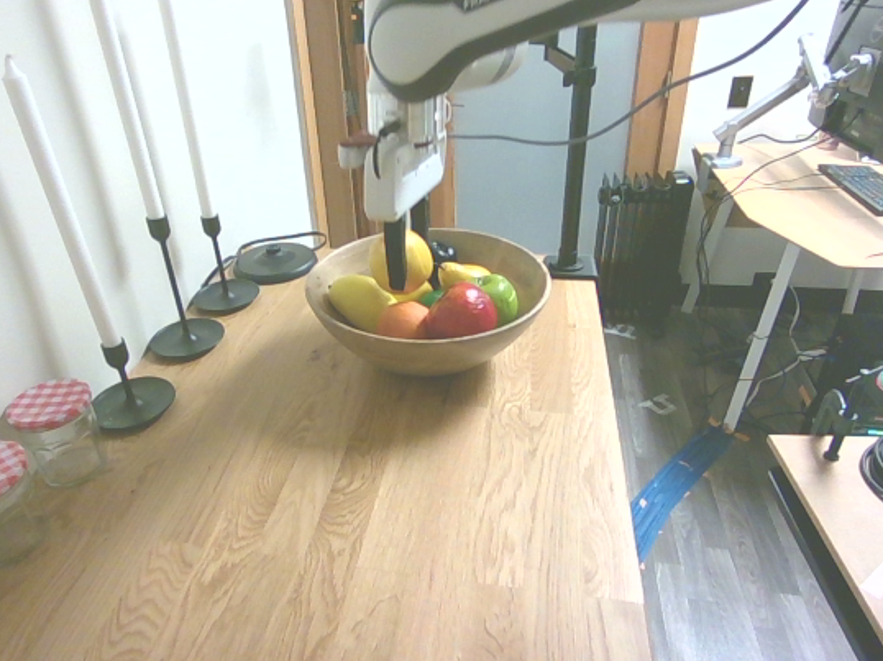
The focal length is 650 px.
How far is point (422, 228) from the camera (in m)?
0.82
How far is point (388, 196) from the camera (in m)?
0.68
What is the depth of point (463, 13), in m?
0.53
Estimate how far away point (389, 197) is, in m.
0.68
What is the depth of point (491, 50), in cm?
53.0
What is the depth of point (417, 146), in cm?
72.4
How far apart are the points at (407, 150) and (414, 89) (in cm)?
12.8
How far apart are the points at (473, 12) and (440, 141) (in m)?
0.29
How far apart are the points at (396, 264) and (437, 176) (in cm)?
13.6
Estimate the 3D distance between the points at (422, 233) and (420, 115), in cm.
17.1
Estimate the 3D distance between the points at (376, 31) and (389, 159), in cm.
13.3
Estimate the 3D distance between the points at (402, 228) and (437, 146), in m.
0.14
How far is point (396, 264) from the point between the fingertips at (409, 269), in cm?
5.0
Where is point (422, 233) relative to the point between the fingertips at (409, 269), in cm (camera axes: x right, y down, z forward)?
1.7, -4.7, 0.9
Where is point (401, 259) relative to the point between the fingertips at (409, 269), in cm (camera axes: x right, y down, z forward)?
-1.2, -0.8, -5.3
